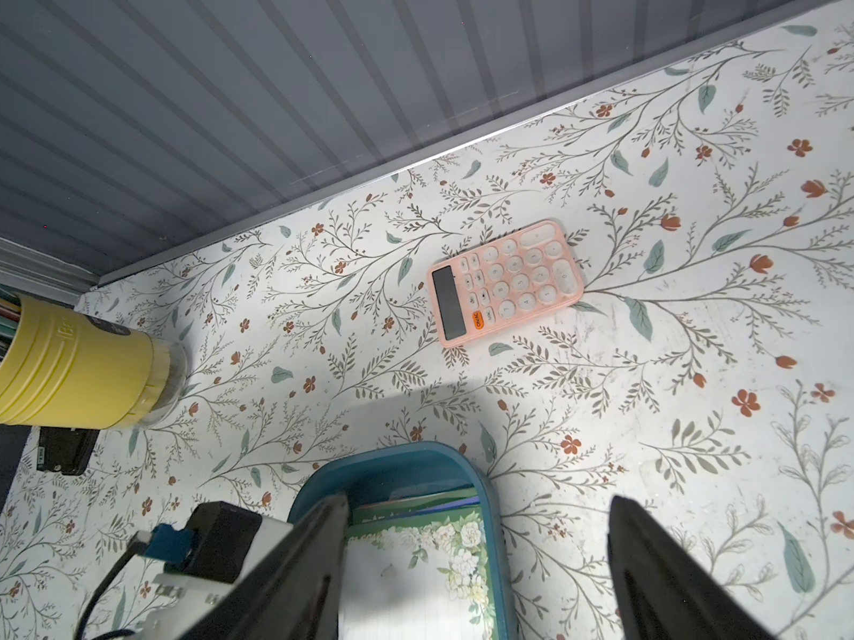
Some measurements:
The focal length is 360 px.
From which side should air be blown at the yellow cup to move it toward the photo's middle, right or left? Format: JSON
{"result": "left"}
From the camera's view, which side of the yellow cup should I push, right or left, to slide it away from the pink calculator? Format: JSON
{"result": "right"}
